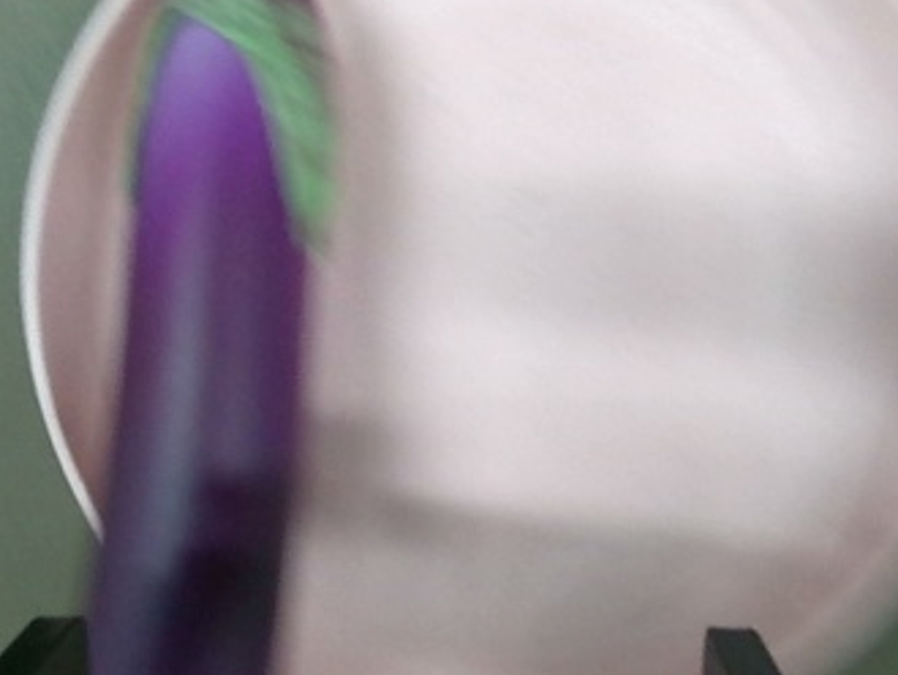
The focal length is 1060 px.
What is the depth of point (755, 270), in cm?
23.0
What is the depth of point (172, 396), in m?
0.189
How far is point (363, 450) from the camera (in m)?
0.237
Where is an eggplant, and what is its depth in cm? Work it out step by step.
Pixel: (205, 469)
Endpoints: (122, 379), (300, 405)
Apparent size = sqrt((300 - 122)**2 + (405 - 379)**2) = 180 px
Real size ~ 3.3 cm
Depth = focal length * real size / apparent size = 1060 * 3.3 / 180 = 19.4 cm
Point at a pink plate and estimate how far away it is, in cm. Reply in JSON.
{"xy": [676, 308], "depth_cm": 23.2}
